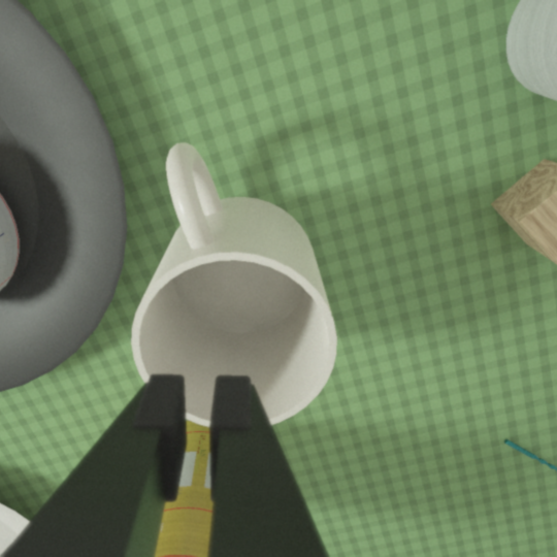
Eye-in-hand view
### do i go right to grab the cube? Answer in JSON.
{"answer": true}

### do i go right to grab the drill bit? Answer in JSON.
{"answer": true}

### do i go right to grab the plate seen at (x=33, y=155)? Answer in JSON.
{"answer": false}

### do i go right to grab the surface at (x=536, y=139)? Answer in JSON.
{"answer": true}

